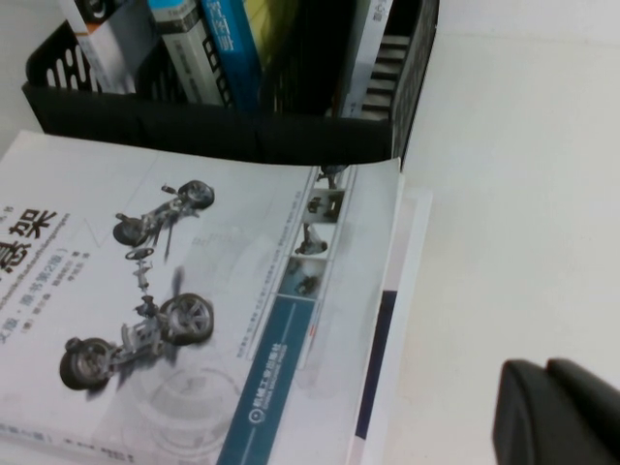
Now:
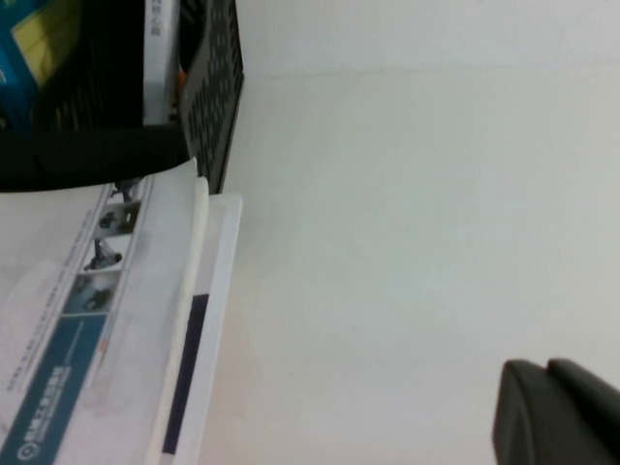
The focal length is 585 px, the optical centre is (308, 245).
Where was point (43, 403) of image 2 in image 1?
[266, 375]
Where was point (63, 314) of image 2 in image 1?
[279, 293]
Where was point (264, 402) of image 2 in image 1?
[429, 390]
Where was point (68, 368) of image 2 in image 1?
[284, 346]
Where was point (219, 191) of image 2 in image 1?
[401, 164]
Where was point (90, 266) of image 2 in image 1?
[300, 250]
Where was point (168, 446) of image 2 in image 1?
[359, 430]
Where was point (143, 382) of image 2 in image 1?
[345, 373]
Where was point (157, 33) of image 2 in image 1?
[378, 19]
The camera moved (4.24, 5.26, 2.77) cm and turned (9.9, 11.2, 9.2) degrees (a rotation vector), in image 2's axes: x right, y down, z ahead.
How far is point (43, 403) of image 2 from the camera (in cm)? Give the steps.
In image 1: (266, 375)
Lens distortion: small
Corrected for the turn = (266, 375) rotated by (-9.9, -11.2, -9.2) degrees = (174, 508)
Shift in x = 174 - 43 = 131 px
Pixels from centre = 174 - 308 = -134 px
Depth = (focal length * move right - pixels from centre * move ahead) / shift = (585 * 4.24 - (-134) * 2.77) / 131 = (2480.4 - (-371.18)) / 131 = 2851.58 / 131 = 21.8 cm
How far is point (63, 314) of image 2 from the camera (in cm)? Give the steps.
In image 1: (279, 293)
Lens distortion: small
Corrected for the turn = (279, 293) rotated by (-9.9, -11.2, -9.2) degrees = (176, 414)
Shift in x = 176 - 63 = 113 px
Pixels from centre = 176 - 308 = -132 px
Depth = (focal length * move right - pixels from centre * move ahead) / shift = (585 * 4.24 - (-132) * 2.77) / 113 = (2480.4 - (-365.64)) / 113 = 2846.04 / 113 = 25.2 cm
